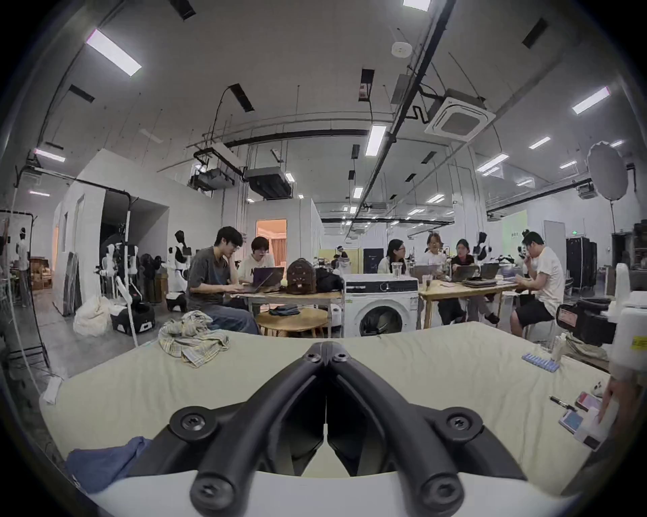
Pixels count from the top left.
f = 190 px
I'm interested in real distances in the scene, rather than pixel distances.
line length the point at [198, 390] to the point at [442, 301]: 2.42 metres
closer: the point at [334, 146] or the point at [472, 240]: the point at [472, 240]
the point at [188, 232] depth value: 4.43 metres
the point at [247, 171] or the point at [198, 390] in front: the point at [198, 390]
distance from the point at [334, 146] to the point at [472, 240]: 5.74 metres
